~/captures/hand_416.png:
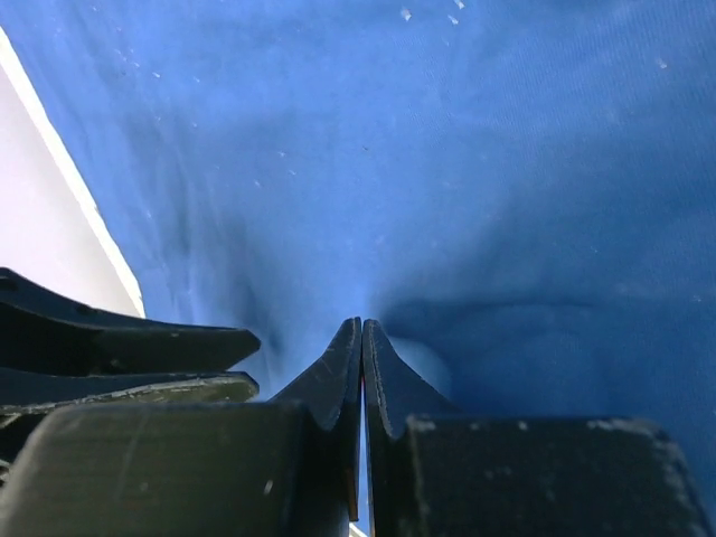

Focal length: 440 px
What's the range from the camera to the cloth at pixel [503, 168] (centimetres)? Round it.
11
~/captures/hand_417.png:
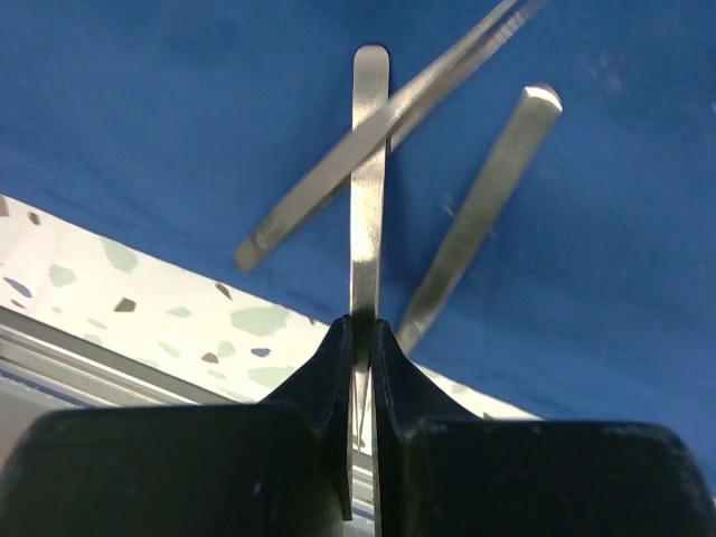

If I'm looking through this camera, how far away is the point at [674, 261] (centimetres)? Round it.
13
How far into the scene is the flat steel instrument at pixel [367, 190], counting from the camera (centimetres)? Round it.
13
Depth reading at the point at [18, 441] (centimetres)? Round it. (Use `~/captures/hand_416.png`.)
16
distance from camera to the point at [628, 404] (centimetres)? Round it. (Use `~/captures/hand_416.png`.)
11
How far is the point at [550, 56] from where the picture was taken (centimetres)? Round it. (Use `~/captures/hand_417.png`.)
11
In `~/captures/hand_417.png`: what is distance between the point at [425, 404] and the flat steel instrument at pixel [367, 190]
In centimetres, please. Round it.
7
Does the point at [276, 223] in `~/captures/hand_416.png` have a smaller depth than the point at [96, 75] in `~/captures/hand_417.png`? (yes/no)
no
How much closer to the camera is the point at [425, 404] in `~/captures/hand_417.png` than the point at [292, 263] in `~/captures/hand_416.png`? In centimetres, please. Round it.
13
